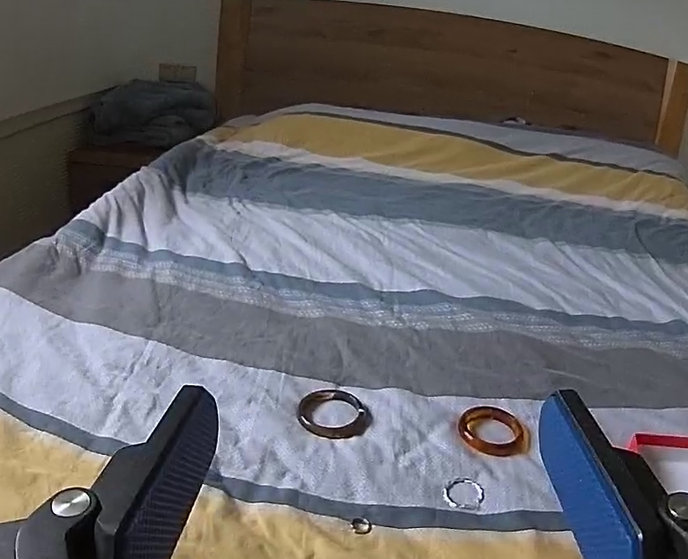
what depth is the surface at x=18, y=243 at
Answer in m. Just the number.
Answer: 1.600
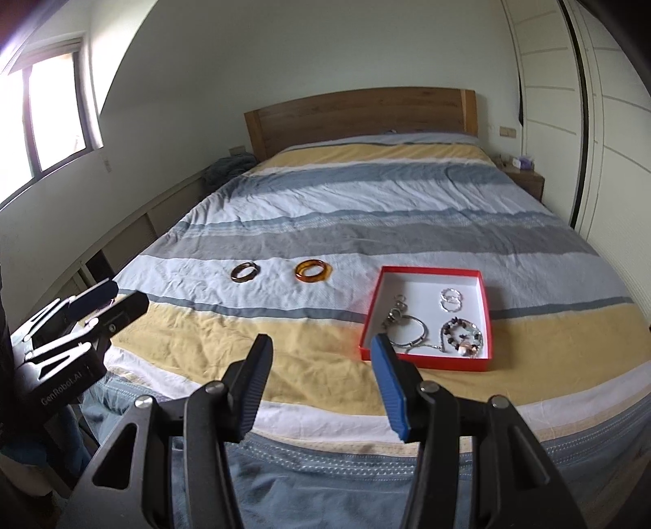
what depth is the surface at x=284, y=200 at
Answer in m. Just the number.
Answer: 1.003
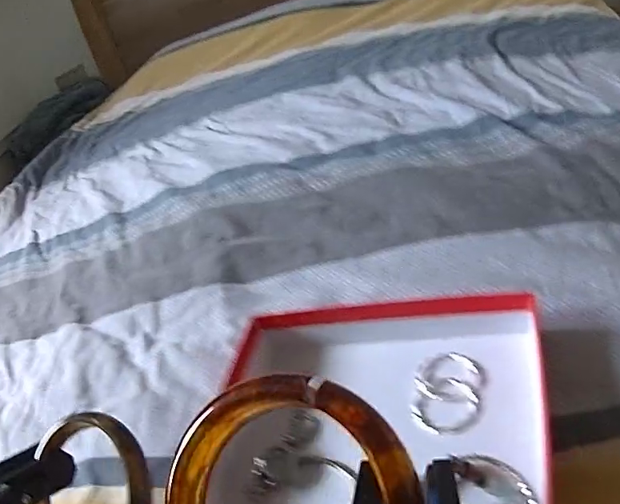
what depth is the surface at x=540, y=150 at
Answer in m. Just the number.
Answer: 0.491
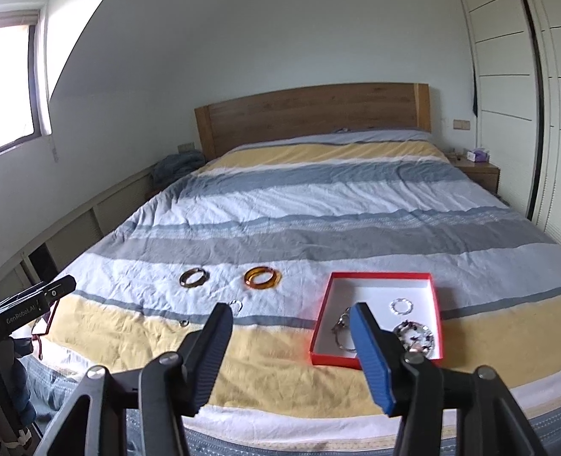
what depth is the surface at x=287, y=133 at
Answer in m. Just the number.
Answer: 1.912
